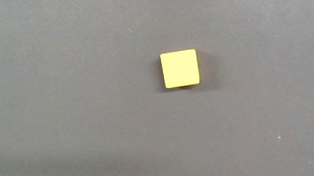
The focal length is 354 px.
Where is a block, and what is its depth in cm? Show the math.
Pixel: (179, 68)
Opposite edges: (177, 50), (183, 86)
Span in pixels = √((183 - 177)² + (86 - 50)²) = 36 px
True span ≈ 5.2 cm
Distance = focal length × true span / span in pixels = 354 × 5.2 / 36 = 51.1 cm
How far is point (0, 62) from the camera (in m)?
0.564
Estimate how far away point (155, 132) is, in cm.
58.4
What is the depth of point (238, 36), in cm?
54.4
